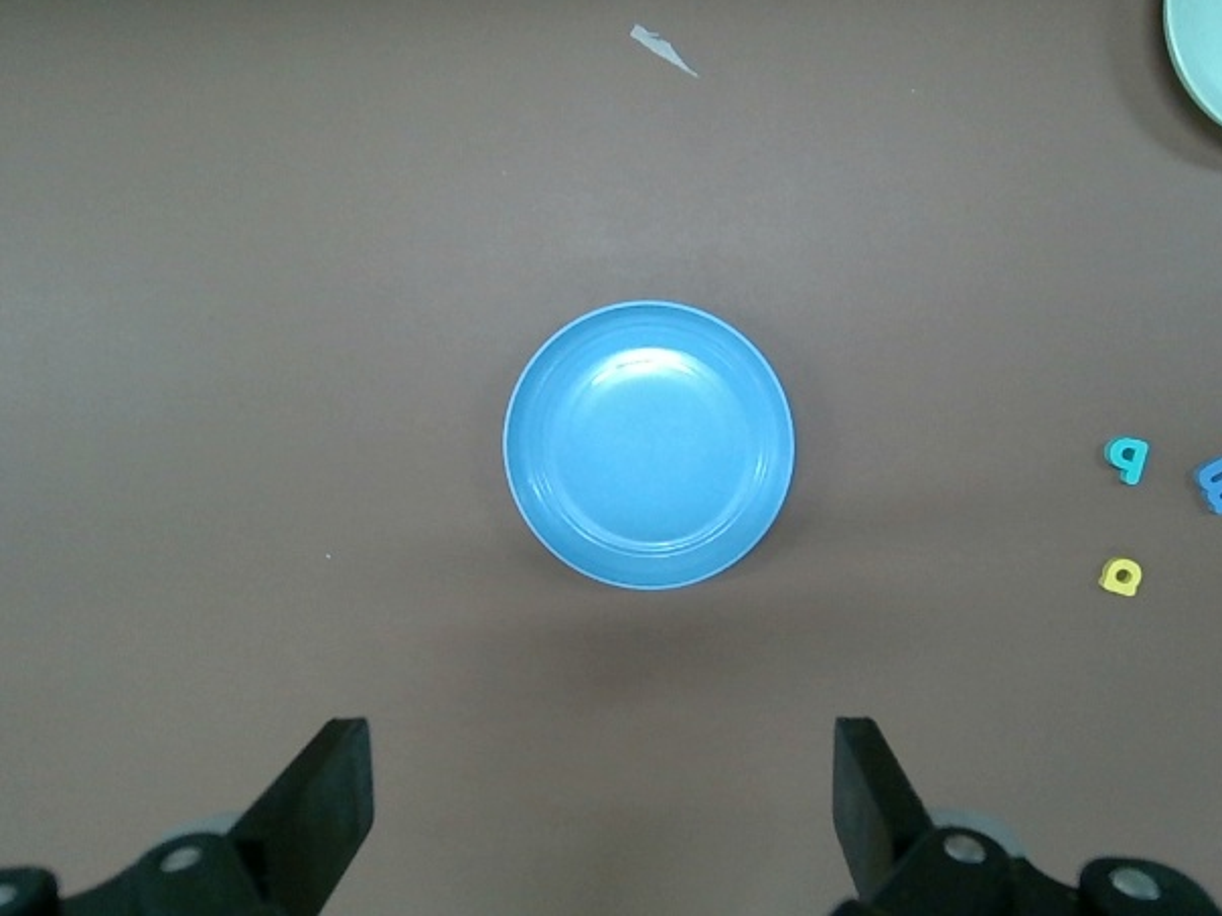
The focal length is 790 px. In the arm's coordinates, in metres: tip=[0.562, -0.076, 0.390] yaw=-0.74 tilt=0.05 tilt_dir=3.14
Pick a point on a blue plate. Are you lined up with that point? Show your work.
Blue plate: at (645, 420)
Spot straight below the gripper: (662, 457)
Offset right in the picture ≈ -0.012 m
Offset up in the picture ≈ 0.027 m
Picture right, in the arm's axes = (cos(yaw), sin(yaw)) = (cos(-0.74), sin(-0.74)) = (0.738, -0.674)
Picture up, in the arm's axes = (-sin(yaw), cos(yaw)) = (0.674, 0.738)
Move = offset right · picture right + offset up · picture up = -0.012 · (0.738, -0.674) + 0.027 · (0.674, 0.738) = (0.009, 0.028) m
New position = tip + move = (0.562, -0.076) + (0.009, 0.028) = (0.571, -0.048) m
Length of the move = √(0.009² + 0.028²) = 0.029 m
Lined up (within 0.02 m)? 0.029 ≥ 0.02, so no
